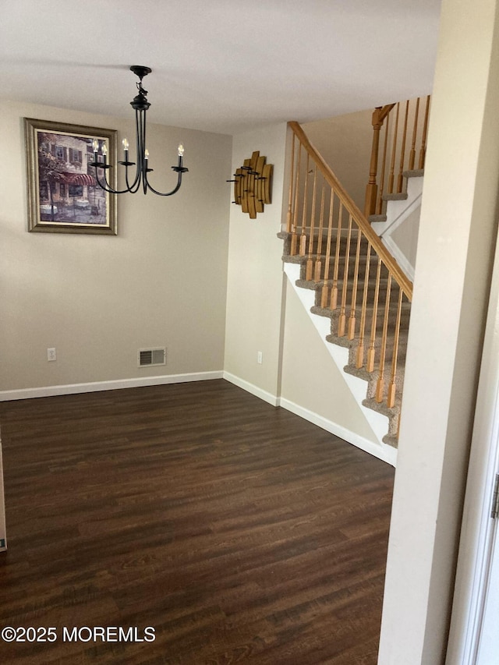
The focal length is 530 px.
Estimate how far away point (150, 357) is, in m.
5.211
